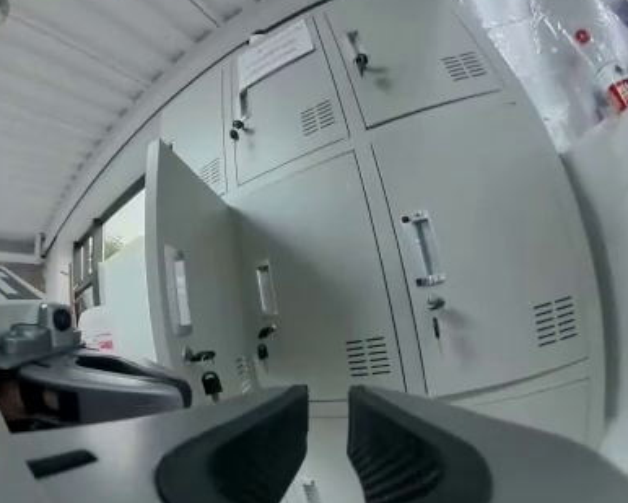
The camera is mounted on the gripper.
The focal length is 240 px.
is point 161,88 more distant from the lens than point 353,165
Answer yes or no. Answer: yes
Tell me the distance from the viewpoint to point 207,67. Roughly is fine. Answer: 141 centimeters
Camera-to-door @ 183,284 range? Roughly is fine. Answer: 30 centimeters
